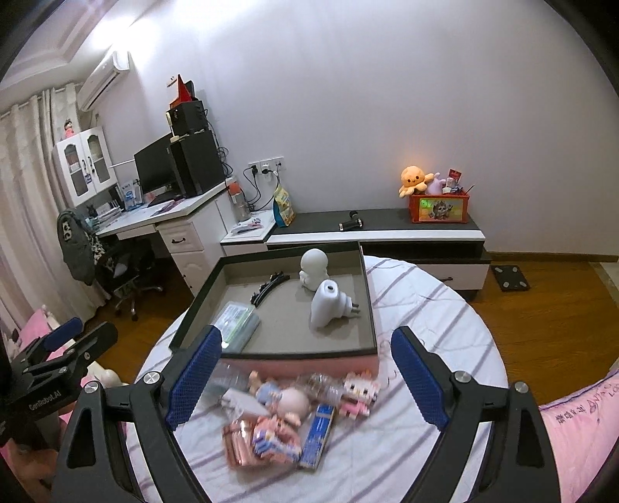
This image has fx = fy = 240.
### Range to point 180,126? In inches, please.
42.0in

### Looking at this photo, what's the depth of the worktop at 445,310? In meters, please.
0.312m

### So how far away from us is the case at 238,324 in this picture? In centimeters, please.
33.2cm

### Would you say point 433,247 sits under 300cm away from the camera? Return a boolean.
true

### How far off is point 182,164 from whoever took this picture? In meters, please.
1.156m

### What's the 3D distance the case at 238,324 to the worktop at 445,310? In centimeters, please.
31.0cm

